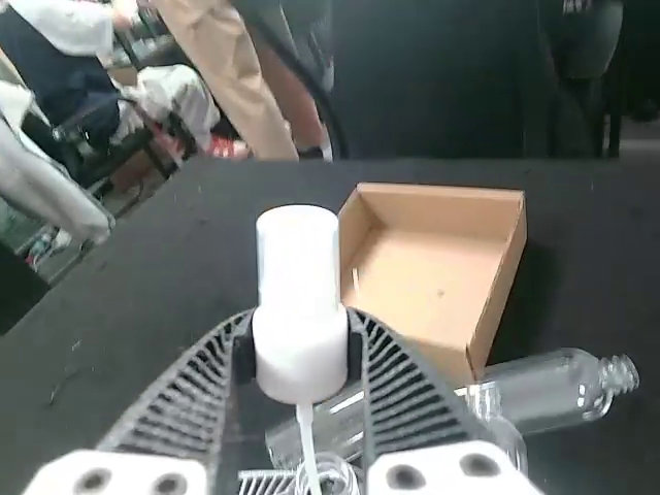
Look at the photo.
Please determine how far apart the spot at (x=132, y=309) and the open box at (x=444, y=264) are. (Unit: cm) 33.7 cm
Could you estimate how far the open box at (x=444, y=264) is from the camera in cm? 39.5 cm
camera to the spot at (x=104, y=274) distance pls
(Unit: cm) 57.5 cm
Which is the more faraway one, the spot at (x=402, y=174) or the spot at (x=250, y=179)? the spot at (x=250, y=179)
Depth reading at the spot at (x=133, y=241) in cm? 60.7 cm
